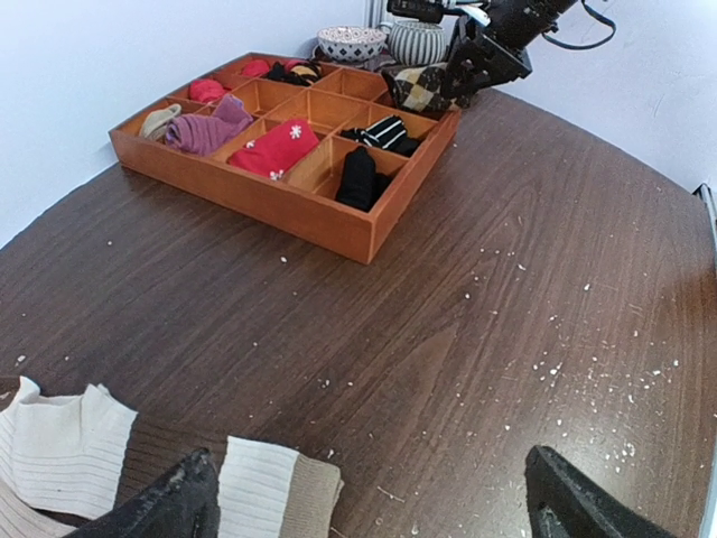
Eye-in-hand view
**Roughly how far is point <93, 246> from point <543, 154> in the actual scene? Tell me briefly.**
About 542 millimetres, straight-line.

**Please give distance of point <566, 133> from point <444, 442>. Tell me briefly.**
505 millimetres or so.

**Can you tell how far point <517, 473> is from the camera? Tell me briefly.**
About 208 millimetres.

